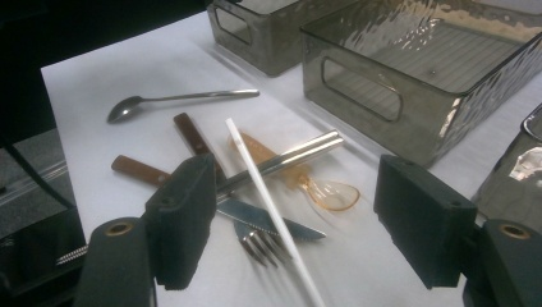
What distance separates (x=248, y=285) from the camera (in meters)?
0.182

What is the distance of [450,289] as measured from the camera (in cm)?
16.7

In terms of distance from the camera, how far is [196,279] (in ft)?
0.619

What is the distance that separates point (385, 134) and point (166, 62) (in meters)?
0.320

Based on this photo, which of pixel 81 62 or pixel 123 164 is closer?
pixel 123 164

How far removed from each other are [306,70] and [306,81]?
0.042 ft

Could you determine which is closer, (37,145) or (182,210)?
(182,210)

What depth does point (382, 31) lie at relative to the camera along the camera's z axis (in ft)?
1.112

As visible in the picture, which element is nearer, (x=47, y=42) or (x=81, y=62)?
(x=81, y=62)

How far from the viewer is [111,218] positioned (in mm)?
230

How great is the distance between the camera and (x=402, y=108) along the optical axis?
20.6 cm

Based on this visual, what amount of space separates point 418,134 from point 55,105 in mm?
418

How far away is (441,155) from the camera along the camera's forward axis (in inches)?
8.86

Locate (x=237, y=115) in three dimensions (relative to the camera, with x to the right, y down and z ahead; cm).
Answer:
(-3.6, -4.1, 30.2)

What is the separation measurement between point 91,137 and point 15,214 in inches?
44.48

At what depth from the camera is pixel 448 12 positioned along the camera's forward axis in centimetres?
37.7

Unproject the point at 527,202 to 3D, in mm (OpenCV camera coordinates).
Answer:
(151, 29, 162)
